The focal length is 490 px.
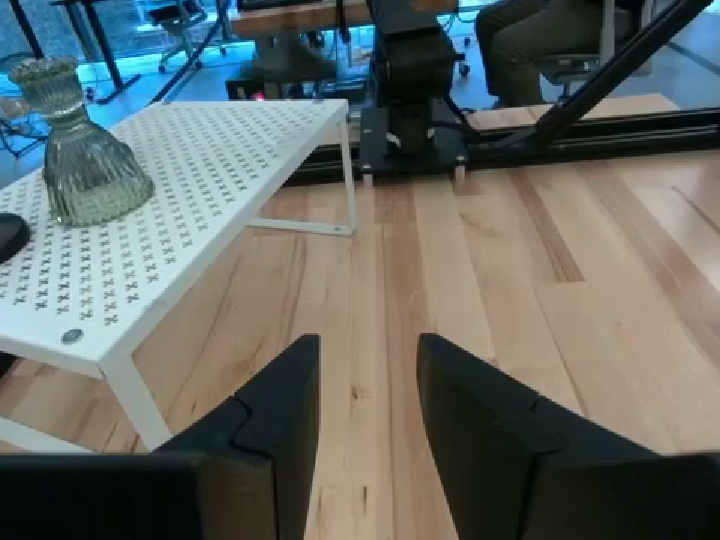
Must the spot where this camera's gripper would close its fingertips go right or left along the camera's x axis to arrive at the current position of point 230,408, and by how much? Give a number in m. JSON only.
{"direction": "left", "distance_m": 0.021}

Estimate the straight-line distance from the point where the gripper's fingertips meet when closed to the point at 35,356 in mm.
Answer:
190

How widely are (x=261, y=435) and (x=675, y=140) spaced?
639 millimetres

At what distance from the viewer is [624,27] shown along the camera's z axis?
64.31 inches

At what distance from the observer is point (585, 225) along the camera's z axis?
0.476m

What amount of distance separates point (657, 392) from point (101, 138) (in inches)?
15.49

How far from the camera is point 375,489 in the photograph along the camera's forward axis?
0.943 ft

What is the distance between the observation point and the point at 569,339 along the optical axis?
365mm

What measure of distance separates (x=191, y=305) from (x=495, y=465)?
412mm

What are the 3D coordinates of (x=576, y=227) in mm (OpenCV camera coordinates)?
(205, -41, 475)

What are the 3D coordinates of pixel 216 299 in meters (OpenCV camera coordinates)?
(-0.134, 0.027, 0.446)

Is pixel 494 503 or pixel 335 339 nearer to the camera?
pixel 494 503

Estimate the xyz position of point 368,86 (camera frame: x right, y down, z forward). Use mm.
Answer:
(9, -227, 603)

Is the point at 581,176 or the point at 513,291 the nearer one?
the point at 513,291

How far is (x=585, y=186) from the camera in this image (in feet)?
1.737

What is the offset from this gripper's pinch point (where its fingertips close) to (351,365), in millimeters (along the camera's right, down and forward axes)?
(-10, 52, 257)

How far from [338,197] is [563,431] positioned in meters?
0.522

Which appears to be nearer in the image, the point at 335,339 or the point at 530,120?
the point at 335,339

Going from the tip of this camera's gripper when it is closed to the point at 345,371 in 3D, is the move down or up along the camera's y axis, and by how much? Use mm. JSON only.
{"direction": "down", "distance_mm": 55}

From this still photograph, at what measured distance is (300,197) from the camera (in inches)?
22.98

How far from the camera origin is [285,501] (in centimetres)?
6.5

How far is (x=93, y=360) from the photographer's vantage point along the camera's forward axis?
0.201 m

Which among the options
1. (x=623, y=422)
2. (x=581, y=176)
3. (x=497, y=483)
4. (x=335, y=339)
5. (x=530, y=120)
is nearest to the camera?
(x=497, y=483)

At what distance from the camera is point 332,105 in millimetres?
424

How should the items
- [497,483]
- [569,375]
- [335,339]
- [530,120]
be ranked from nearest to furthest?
[497,483] < [569,375] < [335,339] < [530,120]

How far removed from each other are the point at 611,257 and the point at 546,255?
5.2cm

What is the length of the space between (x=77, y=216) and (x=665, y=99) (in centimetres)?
71.0
